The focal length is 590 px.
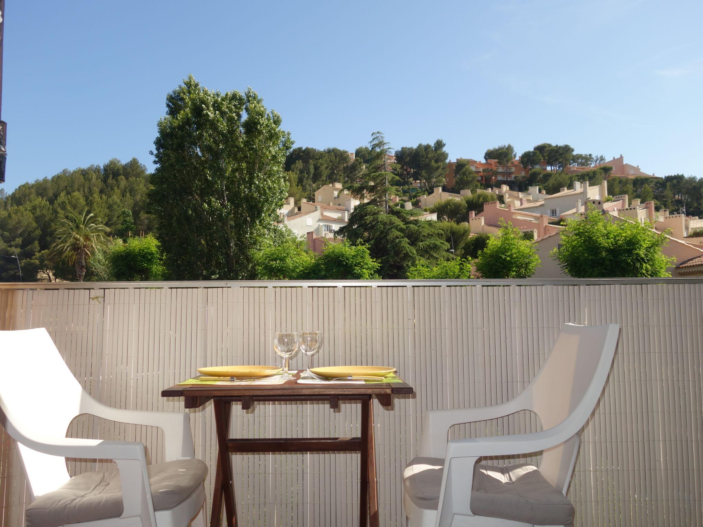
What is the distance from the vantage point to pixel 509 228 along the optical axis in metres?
30.8

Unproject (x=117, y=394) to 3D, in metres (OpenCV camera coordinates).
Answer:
(-0.85, 0.48, 2.16)

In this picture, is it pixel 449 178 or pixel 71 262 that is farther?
pixel 449 178

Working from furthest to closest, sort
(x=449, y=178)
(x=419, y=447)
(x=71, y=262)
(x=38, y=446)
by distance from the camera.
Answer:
1. (x=449, y=178)
2. (x=71, y=262)
3. (x=419, y=447)
4. (x=38, y=446)

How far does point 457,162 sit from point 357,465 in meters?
43.7

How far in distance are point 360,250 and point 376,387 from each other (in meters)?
25.2

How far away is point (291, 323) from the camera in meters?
2.21

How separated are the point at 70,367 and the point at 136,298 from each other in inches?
13.3

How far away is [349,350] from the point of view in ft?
7.17

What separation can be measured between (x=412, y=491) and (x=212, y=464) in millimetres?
986

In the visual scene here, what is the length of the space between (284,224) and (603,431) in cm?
2681

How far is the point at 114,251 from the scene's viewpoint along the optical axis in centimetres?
2975

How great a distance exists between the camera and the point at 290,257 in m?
26.0

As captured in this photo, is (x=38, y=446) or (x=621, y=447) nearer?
(x=38, y=446)

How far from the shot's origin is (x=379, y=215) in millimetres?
27953

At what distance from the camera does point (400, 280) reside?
2.05m

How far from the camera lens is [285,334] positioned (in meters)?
1.77

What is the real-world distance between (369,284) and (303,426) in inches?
22.7

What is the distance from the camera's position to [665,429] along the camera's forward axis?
218cm

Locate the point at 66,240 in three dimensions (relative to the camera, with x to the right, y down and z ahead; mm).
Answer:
(-13597, -1104, 28156)

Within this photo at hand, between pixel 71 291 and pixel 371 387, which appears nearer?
pixel 371 387

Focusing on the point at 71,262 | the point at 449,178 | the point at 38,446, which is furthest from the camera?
the point at 449,178

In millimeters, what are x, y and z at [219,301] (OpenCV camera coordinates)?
(-492, 140, 2201)
